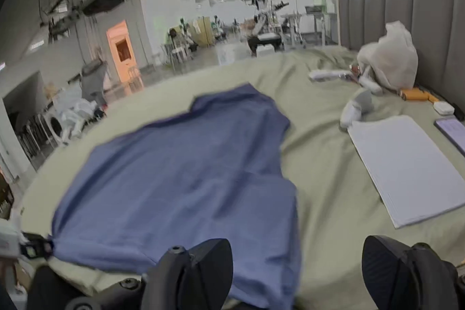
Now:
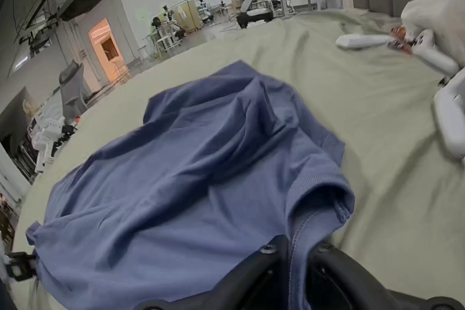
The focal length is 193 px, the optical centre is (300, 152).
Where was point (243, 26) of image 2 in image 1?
[253, 48]
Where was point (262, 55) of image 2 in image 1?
[262, 80]
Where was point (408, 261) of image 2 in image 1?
[302, 158]
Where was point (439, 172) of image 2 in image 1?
[331, 134]
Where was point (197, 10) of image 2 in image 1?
[211, 26]
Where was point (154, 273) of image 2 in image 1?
[196, 164]
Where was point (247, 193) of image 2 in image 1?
[245, 137]
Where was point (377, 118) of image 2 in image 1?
[310, 114]
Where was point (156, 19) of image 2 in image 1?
[172, 30]
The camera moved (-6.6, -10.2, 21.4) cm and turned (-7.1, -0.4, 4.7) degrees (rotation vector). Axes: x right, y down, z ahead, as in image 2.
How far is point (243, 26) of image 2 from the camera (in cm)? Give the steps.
Same point in image 1: (253, 48)
Lens distortion: too large to triangulate
Estimated depth ≈ 309.8 cm
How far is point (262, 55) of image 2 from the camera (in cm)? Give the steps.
Same point in image 1: (262, 80)
Lens distortion: too large to triangulate
Estimated depth ≈ 38.3 cm
